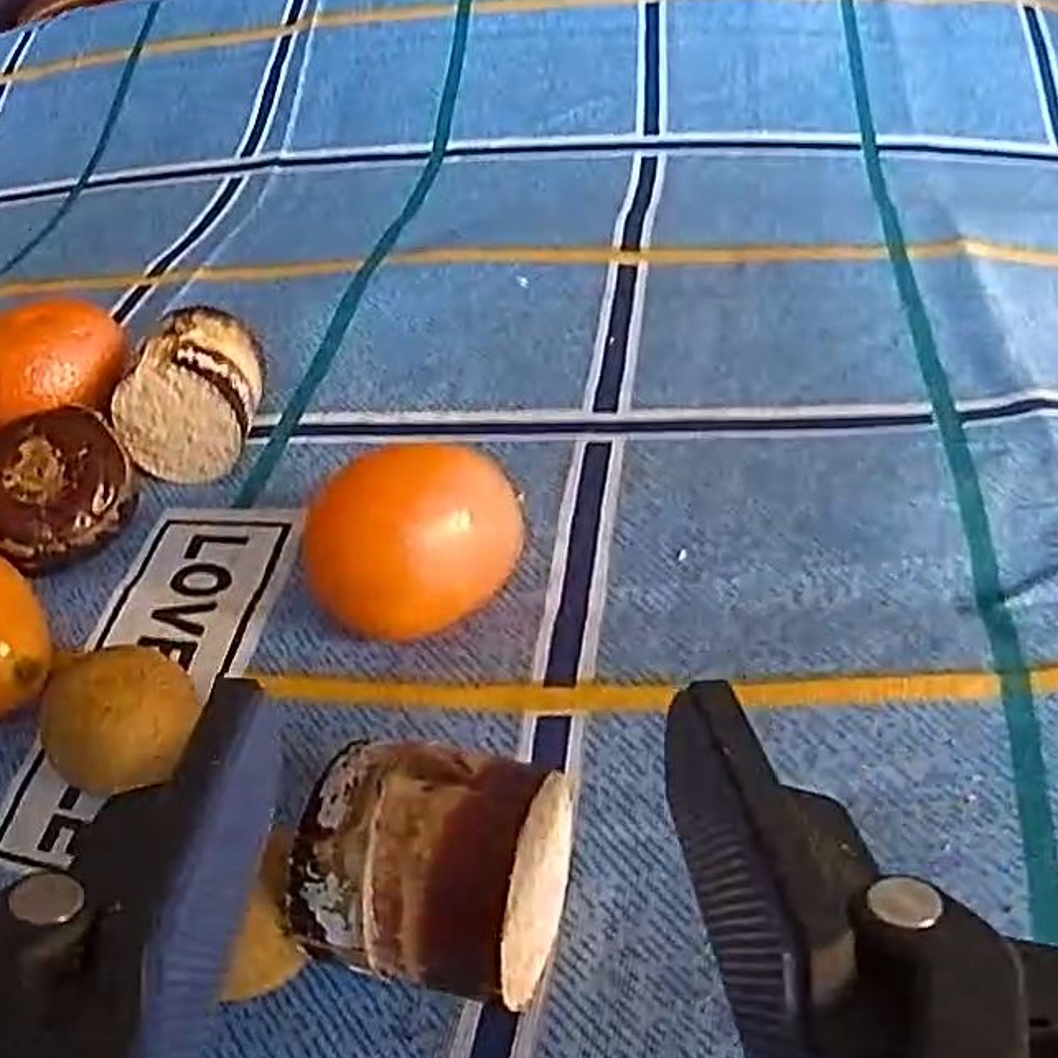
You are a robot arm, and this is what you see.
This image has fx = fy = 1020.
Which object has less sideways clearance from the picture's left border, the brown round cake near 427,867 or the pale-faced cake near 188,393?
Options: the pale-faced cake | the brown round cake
the pale-faced cake

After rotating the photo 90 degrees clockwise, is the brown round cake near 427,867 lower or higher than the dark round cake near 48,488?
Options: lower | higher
lower

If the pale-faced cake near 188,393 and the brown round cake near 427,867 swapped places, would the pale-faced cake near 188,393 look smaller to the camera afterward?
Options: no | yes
no

